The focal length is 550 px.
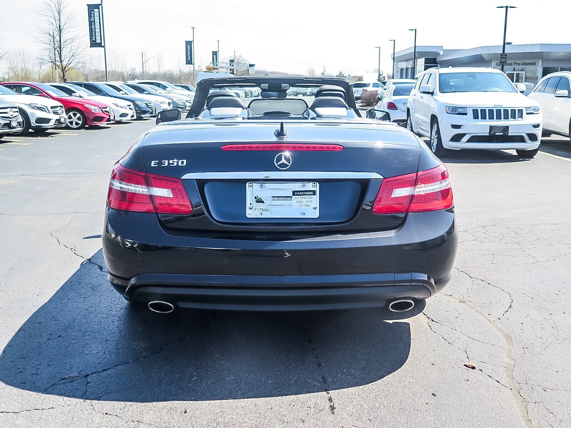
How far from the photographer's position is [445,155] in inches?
449

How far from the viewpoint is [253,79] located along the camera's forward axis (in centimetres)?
512

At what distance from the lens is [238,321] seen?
3469mm

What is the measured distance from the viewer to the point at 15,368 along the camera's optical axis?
2.84 metres

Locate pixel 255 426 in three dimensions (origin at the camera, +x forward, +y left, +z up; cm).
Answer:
(239, 13, -92)

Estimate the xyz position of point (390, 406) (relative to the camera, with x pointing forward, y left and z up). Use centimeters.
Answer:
(253, -48, -89)

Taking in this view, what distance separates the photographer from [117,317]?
3506mm

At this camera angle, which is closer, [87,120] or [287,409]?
[287,409]

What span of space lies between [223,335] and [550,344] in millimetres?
1884

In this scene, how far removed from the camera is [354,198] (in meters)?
2.72

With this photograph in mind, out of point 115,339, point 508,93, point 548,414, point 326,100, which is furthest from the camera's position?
point 508,93

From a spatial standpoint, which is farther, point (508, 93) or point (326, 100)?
point (508, 93)

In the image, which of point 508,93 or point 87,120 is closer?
point 508,93

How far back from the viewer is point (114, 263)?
2.85 m

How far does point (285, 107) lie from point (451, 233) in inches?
103

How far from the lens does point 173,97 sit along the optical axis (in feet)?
94.6

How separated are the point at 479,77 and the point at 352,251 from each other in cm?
999

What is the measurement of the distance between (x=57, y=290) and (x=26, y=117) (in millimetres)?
13273

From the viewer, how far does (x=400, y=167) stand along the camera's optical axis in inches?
110

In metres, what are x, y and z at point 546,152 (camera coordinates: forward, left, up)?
(12.20, -5.78, 1.37)

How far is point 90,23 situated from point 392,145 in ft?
140

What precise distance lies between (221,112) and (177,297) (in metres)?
2.00

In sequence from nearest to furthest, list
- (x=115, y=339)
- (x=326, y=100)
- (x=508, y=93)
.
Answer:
(x=115, y=339)
(x=326, y=100)
(x=508, y=93)
